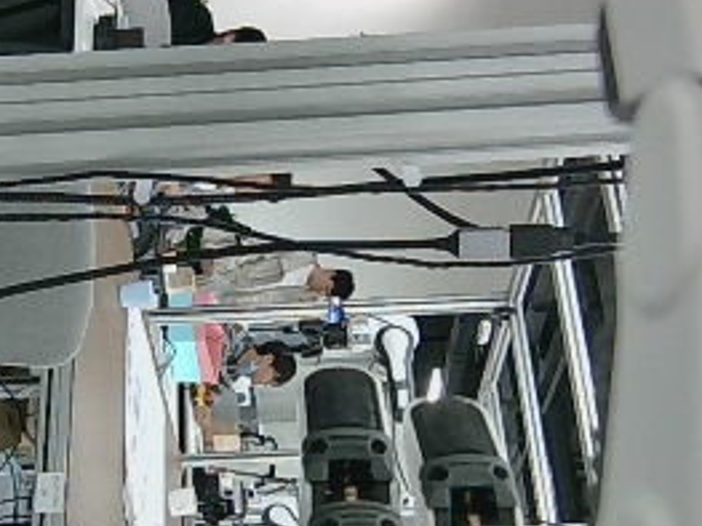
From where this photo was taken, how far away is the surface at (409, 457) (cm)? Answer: 27.7
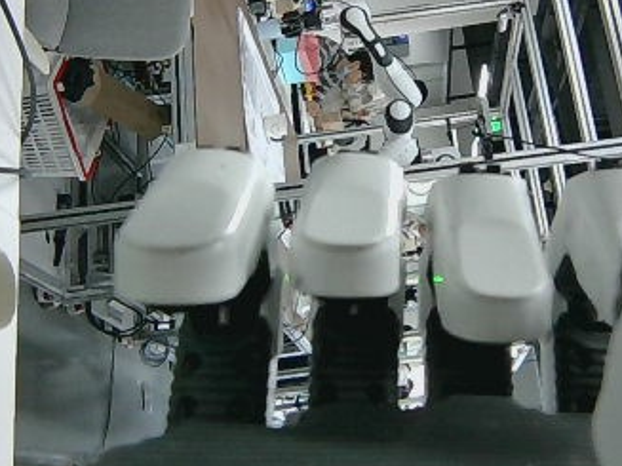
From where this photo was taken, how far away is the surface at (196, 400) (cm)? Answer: 18.5
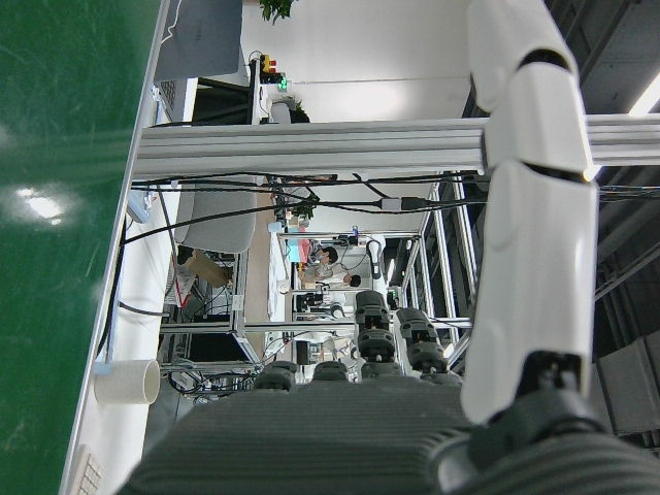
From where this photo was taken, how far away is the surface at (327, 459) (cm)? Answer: 9.6
